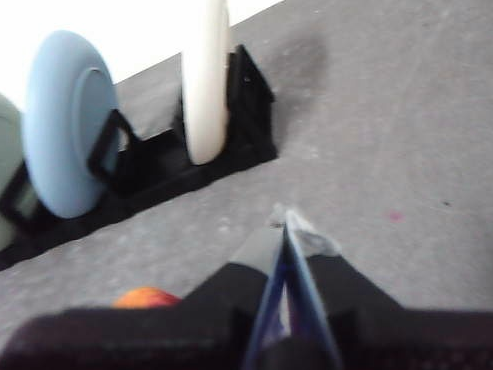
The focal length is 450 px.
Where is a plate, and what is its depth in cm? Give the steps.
Location: (72, 99)
Opposite edges: (54, 214), (80, 36)
Apparent span = √((80 − 54)² + (214 − 36)²) = 180 px
Real span ≈ 17.8 cm
Distance = focal length × real span / apparent span = 450 × 17.8 / 180 = 44.5 cm
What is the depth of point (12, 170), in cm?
52.6
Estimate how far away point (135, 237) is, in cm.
45.6
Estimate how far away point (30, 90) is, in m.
0.388
